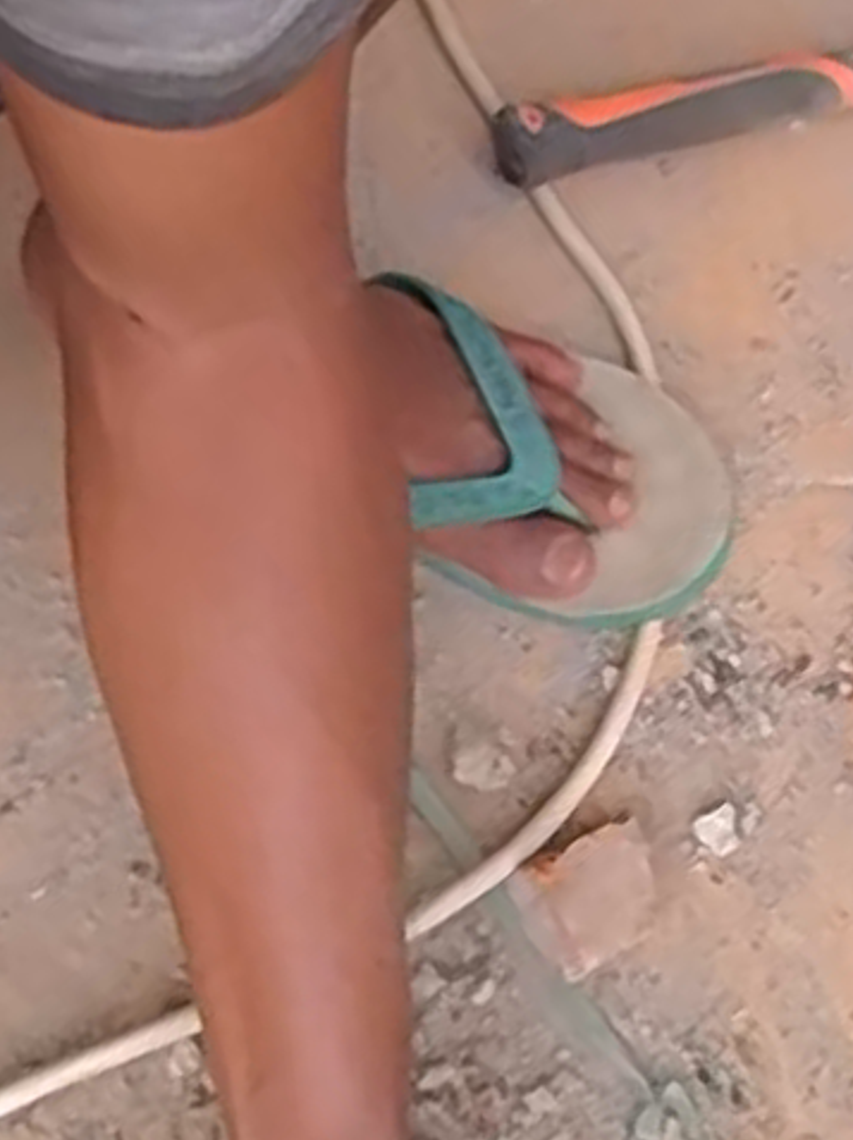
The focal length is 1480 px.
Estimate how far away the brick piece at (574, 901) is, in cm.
49.4
